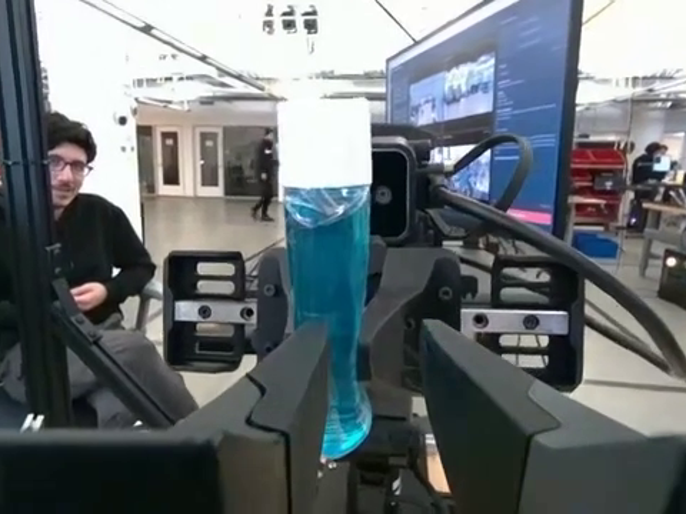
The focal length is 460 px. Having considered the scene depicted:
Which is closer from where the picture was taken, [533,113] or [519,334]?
[519,334]

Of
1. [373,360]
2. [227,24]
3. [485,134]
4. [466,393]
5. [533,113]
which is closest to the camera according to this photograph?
[466,393]

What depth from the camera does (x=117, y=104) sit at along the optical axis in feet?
11.424

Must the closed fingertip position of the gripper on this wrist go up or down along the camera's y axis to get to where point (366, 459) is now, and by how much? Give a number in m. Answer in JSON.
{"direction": "down", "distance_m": 0.181}

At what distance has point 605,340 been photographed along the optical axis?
3368 millimetres

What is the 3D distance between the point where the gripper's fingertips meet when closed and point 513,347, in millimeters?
107

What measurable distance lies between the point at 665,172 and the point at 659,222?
1.821 ft

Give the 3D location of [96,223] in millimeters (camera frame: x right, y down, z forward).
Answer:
(-763, -104, 1406)

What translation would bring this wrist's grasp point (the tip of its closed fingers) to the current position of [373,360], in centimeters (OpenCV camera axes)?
(0.1, 0.9, 1.5)

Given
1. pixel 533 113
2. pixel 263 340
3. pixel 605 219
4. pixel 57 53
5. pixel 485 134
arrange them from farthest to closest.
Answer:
1. pixel 605 219
2. pixel 57 53
3. pixel 485 134
4. pixel 533 113
5. pixel 263 340

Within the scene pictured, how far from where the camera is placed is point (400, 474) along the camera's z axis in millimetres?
483

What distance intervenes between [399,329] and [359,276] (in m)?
0.044

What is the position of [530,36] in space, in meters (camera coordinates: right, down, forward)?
(0.299, -0.352, 0.742)

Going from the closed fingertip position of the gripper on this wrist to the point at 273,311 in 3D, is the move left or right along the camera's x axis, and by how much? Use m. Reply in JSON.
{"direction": "left", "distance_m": 0.035}

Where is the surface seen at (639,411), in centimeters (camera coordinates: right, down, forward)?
(152.2, 79.7, 240.1)

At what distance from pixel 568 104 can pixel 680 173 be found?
219.63 inches

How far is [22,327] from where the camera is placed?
469mm

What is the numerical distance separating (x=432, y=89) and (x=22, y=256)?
0.881 meters

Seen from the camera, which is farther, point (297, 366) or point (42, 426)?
point (42, 426)

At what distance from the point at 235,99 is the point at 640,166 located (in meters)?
4.550

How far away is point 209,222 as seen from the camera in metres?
4.736

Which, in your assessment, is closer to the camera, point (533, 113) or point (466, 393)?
point (466, 393)

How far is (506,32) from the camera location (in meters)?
0.799

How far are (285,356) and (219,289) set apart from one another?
13.9cm

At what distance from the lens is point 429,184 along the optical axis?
8.45 inches

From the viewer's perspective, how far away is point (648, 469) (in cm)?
4.0

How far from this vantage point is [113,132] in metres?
3.472
